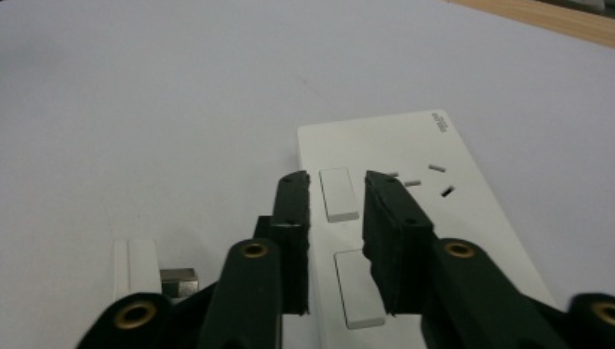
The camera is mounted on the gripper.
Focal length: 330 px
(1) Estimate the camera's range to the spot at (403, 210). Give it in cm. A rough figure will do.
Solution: Estimated at 8 cm.
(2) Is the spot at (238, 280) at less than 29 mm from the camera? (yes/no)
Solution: no
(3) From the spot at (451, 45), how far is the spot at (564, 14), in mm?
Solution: Approximately 155 mm.
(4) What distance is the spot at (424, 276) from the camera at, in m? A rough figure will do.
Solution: Approximately 0.07 m.
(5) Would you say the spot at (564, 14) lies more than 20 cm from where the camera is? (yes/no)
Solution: yes
